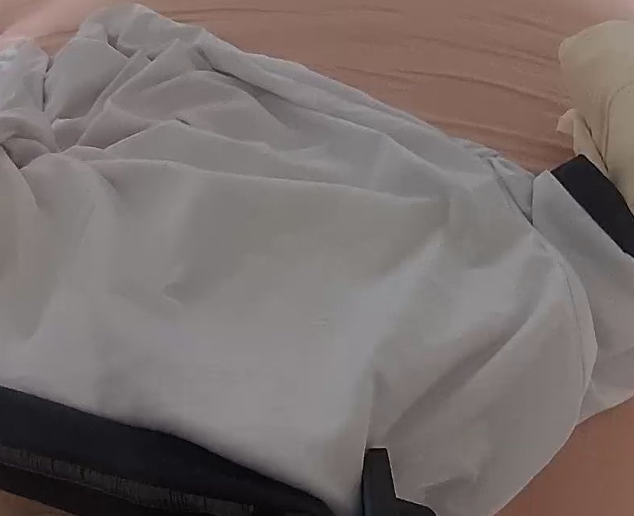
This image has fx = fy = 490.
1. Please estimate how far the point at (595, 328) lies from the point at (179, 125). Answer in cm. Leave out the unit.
20.2
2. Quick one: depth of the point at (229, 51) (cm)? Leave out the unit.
26.3
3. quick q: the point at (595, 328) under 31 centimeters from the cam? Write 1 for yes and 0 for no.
1
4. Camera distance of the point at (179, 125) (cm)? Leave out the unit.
22.9
